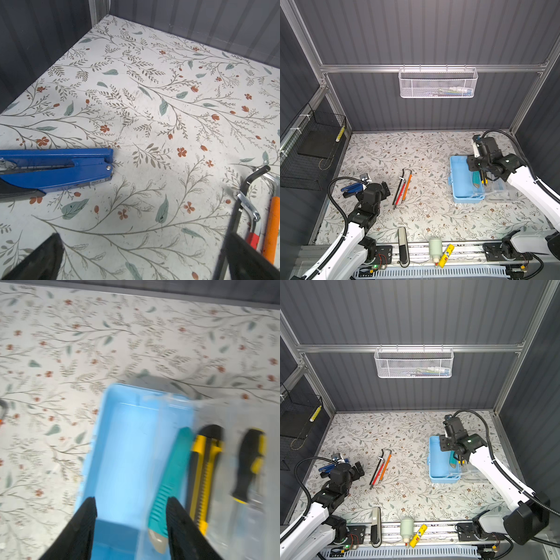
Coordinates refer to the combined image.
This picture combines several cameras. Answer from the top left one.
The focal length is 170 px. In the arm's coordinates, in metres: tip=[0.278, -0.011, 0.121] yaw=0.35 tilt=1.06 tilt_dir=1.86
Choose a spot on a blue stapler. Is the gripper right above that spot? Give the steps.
Blue stapler: at (45, 171)
Going straight down, the gripper lands at: (131, 255)
Error right in the picture ≈ -0.105 m
Error up in the picture ≈ 0.078 m
Picture right, in the arm's axes = (cos(yaw), sin(yaw)) = (cos(0.35), sin(0.35)) = (0.939, 0.343)
Picture up, in the arm's axes = (-sin(yaw), cos(yaw)) = (-0.343, 0.939)
Move = error right · picture right + error up · picture up = -0.105 · (0.939, 0.343) + 0.078 · (-0.343, 0.939) = (-0.125, 0.037) m
New position = tip + move = (0.278, -0.011) + (-0.125, 0.037) = (0.153, 0.026) m
Distance to move = √((-0.125)² + 0.037²) = 0.130 m
Lined up (within 0.02 m)? 0.130 ≥ 0.02, so no
